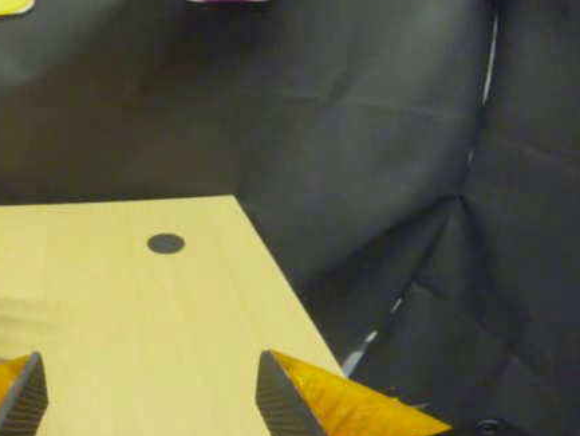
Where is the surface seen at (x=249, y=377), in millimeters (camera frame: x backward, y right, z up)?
(-409, -30, -184)

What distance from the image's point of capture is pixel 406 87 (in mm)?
670

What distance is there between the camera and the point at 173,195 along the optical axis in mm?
701

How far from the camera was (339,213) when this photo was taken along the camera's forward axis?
0.789 m

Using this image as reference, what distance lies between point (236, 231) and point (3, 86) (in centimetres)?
43.9

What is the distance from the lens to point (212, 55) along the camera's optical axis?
0.573 meters

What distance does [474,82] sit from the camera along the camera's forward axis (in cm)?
67.4

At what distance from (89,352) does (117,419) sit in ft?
0.316

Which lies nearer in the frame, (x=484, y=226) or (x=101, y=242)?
(x=101, y=242)

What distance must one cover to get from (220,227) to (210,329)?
0.239 m

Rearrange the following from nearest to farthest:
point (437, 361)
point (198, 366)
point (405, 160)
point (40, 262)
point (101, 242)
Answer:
1. point (198, 366)
2. point (40, 262)
3. point (101, 242)
4. point (405, 160)
5. point (437, 361)

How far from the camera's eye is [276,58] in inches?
23.90

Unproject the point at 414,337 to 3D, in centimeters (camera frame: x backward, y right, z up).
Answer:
(-92.9, 30.4, -30.9)

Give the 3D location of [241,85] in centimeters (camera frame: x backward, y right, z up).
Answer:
(-61.6, -6.6, 22.7)

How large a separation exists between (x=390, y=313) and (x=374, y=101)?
574mm

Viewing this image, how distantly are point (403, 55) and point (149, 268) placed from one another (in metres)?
0.542

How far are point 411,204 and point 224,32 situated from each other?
47.9 centimetres

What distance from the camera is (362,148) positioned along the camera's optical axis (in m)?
0.722

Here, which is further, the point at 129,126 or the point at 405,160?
the point at 405,160

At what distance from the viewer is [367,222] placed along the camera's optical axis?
801mm

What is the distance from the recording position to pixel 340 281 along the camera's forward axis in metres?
0.900

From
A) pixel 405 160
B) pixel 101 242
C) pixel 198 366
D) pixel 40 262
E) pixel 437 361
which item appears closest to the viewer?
pixel 198 366

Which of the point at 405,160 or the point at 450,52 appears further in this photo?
the point at 405,160
